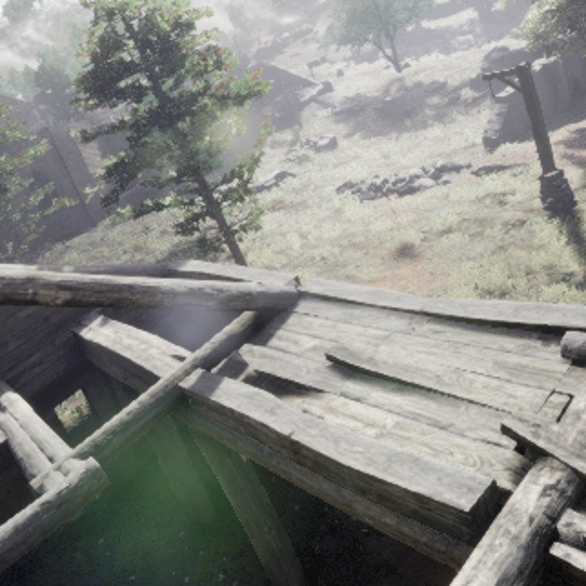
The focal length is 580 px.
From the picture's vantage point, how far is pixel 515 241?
18.9m

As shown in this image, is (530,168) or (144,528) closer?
(144,528)

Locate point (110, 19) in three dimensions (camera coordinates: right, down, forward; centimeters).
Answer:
(-545, -816, 1589)

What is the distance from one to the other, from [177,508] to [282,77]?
4678cm

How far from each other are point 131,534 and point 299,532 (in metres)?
3.47

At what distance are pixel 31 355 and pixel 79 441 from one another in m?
2.21

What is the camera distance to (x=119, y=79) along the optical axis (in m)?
15.8

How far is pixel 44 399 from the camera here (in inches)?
450

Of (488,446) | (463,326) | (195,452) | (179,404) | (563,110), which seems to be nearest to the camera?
(488,446)

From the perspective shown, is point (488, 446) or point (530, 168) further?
point (530, 168)

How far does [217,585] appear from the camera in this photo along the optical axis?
10911 mm

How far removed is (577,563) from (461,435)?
5.03 ft

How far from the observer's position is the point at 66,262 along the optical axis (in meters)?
27.7

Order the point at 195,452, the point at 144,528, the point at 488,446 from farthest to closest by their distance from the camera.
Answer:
1. the point at 195,452
2. the point at 144,528
3. the point at 488,446

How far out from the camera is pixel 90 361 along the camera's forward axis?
1122 cm

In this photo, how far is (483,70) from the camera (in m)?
40.9

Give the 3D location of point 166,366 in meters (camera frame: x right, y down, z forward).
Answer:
(-1.92, 1.06, 8.72)

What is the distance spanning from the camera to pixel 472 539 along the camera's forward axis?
515 cm

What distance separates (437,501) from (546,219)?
1645 centimetres

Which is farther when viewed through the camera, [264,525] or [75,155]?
[75,155]

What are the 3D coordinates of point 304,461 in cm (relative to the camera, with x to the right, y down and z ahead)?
(7, 172, 647)

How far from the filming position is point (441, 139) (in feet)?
115

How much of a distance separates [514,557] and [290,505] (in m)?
7.78
